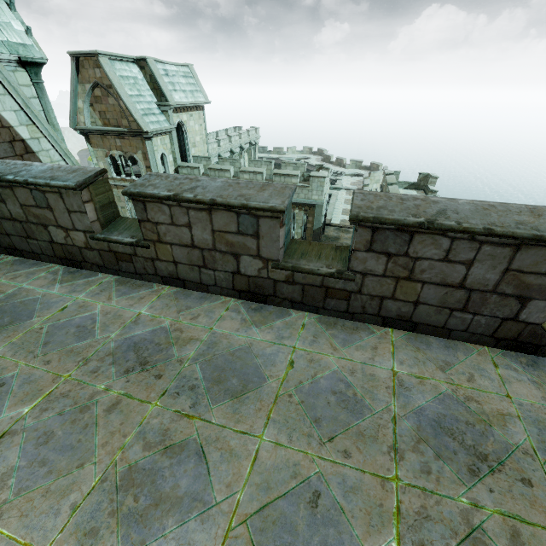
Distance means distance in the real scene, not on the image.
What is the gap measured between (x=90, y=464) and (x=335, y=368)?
263 centimetres

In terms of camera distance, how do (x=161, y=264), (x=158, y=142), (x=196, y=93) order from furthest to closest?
1. (x=196, y=93)
2. (x=158, y=142)
3. (x=161, y=264)

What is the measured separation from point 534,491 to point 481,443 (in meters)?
0.44

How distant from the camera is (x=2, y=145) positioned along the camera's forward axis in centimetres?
672

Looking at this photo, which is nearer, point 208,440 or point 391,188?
point 208,440

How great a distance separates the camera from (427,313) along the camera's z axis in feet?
11.9

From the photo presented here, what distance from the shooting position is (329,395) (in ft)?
9.98

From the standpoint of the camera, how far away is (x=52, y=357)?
11.3ft

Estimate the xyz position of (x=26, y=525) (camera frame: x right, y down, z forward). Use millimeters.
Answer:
(-1914, 1953, 2115)

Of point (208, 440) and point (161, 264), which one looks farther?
point (161, 264)

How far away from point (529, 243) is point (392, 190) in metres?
17.2

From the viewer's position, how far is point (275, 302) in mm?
4258

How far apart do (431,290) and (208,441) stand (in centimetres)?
308

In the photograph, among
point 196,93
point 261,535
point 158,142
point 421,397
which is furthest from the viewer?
point 196,93

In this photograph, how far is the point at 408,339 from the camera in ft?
12.3

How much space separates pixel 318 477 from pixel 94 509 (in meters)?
1.85

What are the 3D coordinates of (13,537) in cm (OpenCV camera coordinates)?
(-195, 199, 205)

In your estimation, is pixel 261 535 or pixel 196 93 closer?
pixel 261 535

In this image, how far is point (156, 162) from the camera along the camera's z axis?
2112 centimetres

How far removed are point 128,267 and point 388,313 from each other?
4299 millimetres

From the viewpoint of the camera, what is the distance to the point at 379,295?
3.70 meters

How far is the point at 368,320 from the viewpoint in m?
3.96

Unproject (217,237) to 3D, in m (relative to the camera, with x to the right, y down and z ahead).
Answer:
(-0.79, -0.51, 3.92)
